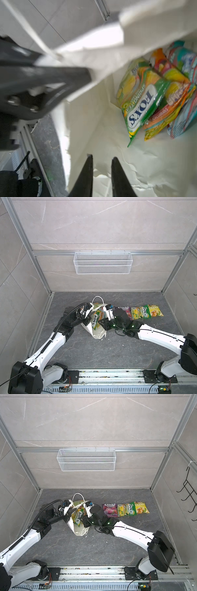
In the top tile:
The depth of the green pouch seen at (x=142, y=105) is 20 cm.
The orange pouch seen at (x=171, y=105) sits 17 cm from the camera.
Looking through the camera, pixel (x=42, y=20) is about 49 cm away.
The camera is separated from pixel (x=138, y=44) by 7 cm.
The additional distance from the camera to pixel (x=93, y=156), beyond pixel (x=35, y=62), is 14 cm.
